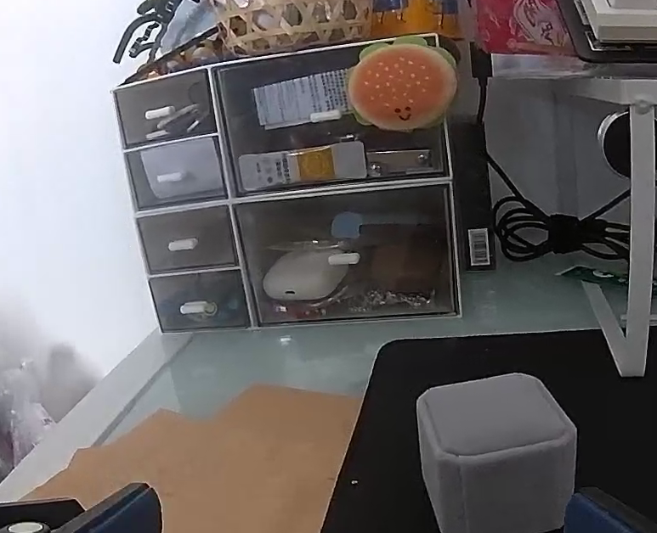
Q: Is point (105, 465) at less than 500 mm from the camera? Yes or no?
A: Yes.
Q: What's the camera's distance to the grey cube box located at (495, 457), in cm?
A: Approximately 18.9 cm.
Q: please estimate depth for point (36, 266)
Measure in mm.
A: Approximately 659 mm.
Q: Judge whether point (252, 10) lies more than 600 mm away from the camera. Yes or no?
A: No.
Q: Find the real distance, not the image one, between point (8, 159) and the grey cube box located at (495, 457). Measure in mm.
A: Approximately 622 mm.
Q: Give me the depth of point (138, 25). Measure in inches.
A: Approximately 16.6 in.
